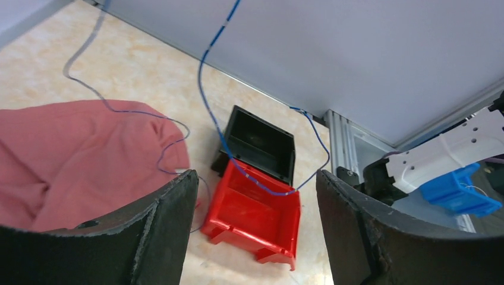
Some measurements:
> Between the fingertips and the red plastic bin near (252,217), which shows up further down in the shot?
The red plastic bin near (252,217) is further down in the shot.
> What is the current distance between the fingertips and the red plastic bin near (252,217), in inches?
Estimated at 14.0 inches.
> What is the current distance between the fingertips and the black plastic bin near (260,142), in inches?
Estimated at 16.4 inches.
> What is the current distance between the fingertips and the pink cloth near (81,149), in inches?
Estimated at 14.0 inches.
